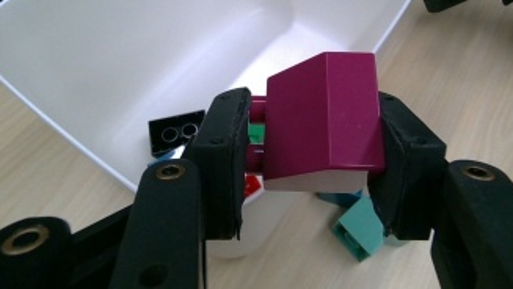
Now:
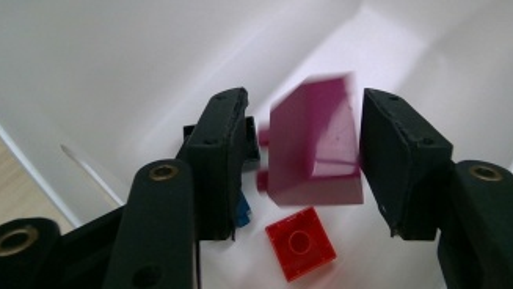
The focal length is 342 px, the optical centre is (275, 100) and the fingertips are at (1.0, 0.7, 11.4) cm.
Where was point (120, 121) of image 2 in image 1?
[97, 118]
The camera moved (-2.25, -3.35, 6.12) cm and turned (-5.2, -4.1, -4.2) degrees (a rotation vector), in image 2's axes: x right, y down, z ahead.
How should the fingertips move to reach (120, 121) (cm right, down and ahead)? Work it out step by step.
Match in image 1: (97, 118)
Lens distortion: small
Without the rotation = (97, 118) rotated by (5.2, 4.1, 4.2) degrees = (127, 75)
Shift in y = 75 - 121 = -46 px
Pixels from centre = 75 - 100 = -25 px
Depth = (focal length × move down - pixels from centre × move ahead) / shift = (342 × (-3.35) - (-25) × 6.12) / (-46) = (-1145.7 - (-153)) / (-46) = -992.7 / (-46) = 21.6 cm
Right of the camera ≈ -10.0 cm
Down from the camera ≈ 1.3 cm
From the fingertips = (right, down, depth) - fingertips = (-10.0, 1.3, 21.6) - (1.0, 0.7, 11.4) = (-11.0, 0.6, 10.2) cm
Between the fingers? no
